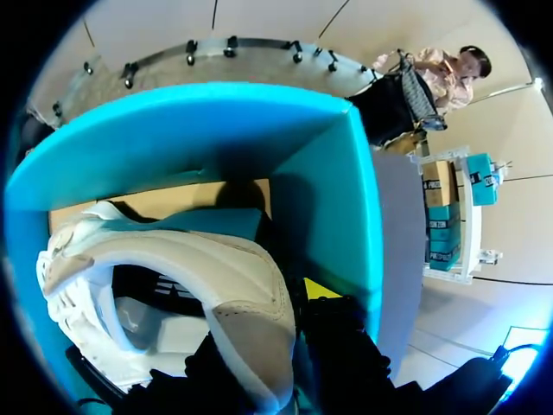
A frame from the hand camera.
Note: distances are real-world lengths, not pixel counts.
[request] Pixel 407,244 to pixel 266,114, how far? Reply in plain English.
[reply] The real-world distance between pixel 407,244 and pixel 266,114 is approximately 13.0 inches.
[request] Which one's further back, pixel 407,244 or pixel 341,137? Reply in plain English.
[reply] Between pixel 407,244 and pixel 341,137, the greater distance from the camera belongs to pixel 407,244.
[request] how far is it pixel 347,188 to pixel 150,185
Reply in plain English.
[reply] In the real scene, pixel 347,188 and pixel 150,185 are separated by 6.4 inches, point to point.
[request] Along the viewing direction, how far away is pixel 398,114? Reply in plain English.
[reply] The camera sees pixel 398,114 at a depth of 27.6 inches.
[request] So is pixel 335,96 further from the camera than 100 inches, would you say? Return a boolean.
[reply] false
[request] Looking at this photo, is pixel 347,188 or pixel 150,185 farther from where the picture was taken? Reply in plain English.
[reply] Of pixel 347,188 and pixel 150,185, the one with the larger depth is pixel 150,185.
[request] Straight-line distance, pixel 335,96 to pixel 398,114? Reply in plain English.
[reply] The straight-line distance between pixel 335,96 and pixel 398,114 is 26.3 inches.
